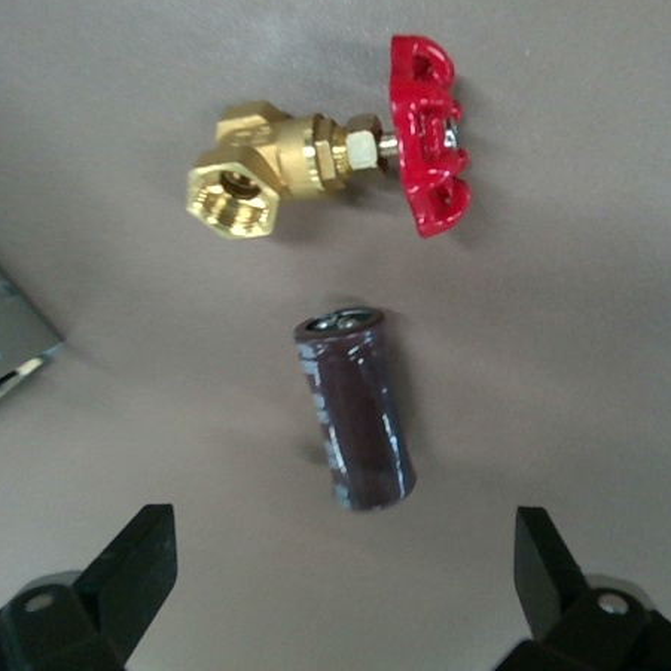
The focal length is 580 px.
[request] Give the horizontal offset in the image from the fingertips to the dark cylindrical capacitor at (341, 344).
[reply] Roughly 2 mm left for the dark cylindrical capacitor.
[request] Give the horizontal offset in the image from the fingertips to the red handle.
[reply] Roughly 20 mm right for the red handle.
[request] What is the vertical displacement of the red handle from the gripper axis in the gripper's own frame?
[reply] 114 mm up in the tool frame.
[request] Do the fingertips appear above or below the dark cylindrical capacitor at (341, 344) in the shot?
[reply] In the shot, the fingertips are below the dark cylindrical capacitor at (341, 344).
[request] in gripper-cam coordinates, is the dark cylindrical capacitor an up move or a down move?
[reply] It's up.
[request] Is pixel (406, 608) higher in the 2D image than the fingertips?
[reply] No.
